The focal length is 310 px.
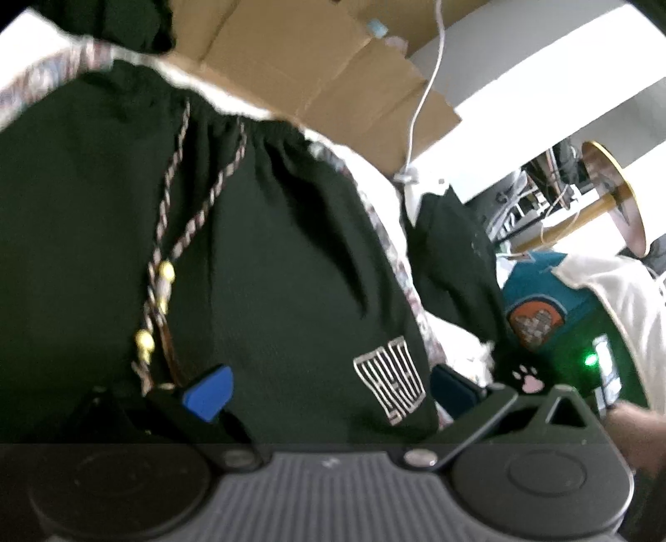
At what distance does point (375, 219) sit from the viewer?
0.378 meters

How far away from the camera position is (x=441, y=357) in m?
0.390

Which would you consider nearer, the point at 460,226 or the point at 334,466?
the point at 334,466

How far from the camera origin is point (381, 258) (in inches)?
14.27

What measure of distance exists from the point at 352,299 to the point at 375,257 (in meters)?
0.065

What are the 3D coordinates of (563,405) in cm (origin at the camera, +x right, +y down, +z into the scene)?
(7.5, 3.8, 7.4)

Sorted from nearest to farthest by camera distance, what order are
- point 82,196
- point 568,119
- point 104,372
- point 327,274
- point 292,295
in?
point 104,372, point 82,196, point 292,295, point 327,274, point 568,119

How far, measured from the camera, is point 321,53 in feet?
1.266

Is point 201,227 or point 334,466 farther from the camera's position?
point 201,227

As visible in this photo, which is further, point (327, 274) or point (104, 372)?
point (327, 274)

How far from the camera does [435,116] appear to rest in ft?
1.553

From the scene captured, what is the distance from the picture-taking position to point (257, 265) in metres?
0.246

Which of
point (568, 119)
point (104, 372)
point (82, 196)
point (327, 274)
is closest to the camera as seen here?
point (104, 372)

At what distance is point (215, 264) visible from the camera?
0.705ft

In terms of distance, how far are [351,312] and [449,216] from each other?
0.346 meters

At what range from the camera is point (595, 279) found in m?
0.452

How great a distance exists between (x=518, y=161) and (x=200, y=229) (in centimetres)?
68.6

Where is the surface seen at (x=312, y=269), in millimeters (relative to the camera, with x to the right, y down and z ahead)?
(-22, -20, 304)

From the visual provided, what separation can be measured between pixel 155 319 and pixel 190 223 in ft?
0.275

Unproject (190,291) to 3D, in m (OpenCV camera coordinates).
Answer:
(-0.101, 0.001, 0.199)

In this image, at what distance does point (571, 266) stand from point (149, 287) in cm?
72.1

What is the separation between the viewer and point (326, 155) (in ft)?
1.227

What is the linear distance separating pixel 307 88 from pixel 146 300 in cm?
44.8
